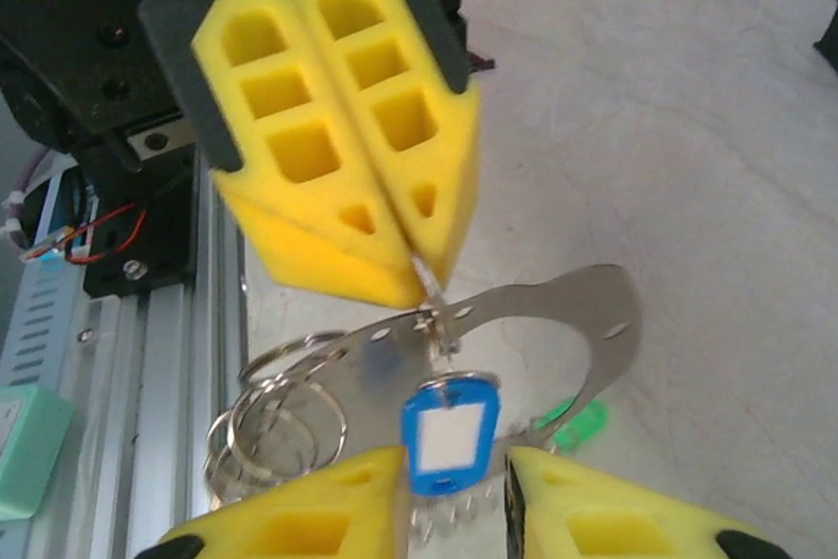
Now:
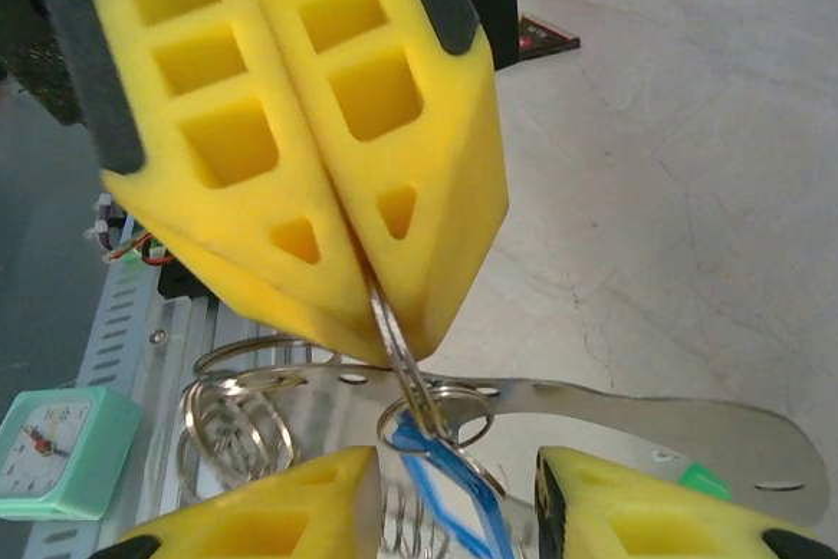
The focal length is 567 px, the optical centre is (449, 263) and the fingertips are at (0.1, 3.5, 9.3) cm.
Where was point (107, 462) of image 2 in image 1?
[39, 459]
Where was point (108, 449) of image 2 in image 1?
[40, 446]
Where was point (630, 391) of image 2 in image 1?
[541, 372]
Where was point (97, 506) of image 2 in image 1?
[29, 503]
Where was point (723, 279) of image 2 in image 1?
[618, 275]
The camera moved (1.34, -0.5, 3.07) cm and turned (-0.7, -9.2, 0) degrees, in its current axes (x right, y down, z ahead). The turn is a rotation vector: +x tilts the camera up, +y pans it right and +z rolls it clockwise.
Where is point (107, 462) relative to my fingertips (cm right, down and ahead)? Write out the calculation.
Match in image 1: (39, 459)
Lens distortion: small
Corrected for the turn = (39, 459) rotated by (0.7, 9.2, 0) degrees = (165, 433)
Shift in x = 165 - 107 = 58 px
Pixels from centre = 165 - 449 = -284 px
Depth = (focal length · move right - pixels from centre · move ahead) / shift = (567 · 1.34 - (-284) · 3.07) / 58 = (759.78 - (-871.88)) / 58 = 1631.66 / 58 = 28.1 cm
Right of the camera ≈ -17.2 cm
Down from the camera ≈ 10.0 cm
From the fingertips = (right, down, depth) - fingertips = (-17.2, 10.0, 28.1) - (0.1, 3.5, 9.3) = (-17.3, 6.5, 18.8) cm
Would closing now pinch that exact spot? no
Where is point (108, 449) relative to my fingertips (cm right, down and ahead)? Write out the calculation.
Match in image 1: (40, 446)
Lens distortion: small
Corrected for the turn = (40, 446) rotated by (0.7, 9.2, 0) degrees = (166, 422)
Shift in x = 166 - 108 = 58 px
Pixels from centre = 166 - 449 = -283 px
Depth = (focal length · move right - pixels from centre · move ahead) / shift = (567 · 1.34 - (-283) · 3.07) / 58 = (759.78 - (-868.81)) / 58 = 1628.59 / 58 = 28.1 cm
Right of the camera ≈ -17.1 cm
Down from the camera ≈ 9.3 cm
From the fingertips = (right, down, depth) - fingertips = (-17.1, 9.3, 28.1) - (0.1, 3.5, 9.3) = (-17.2, 5.8, 18.8) cm
Would closing now pinch that exact spot? no
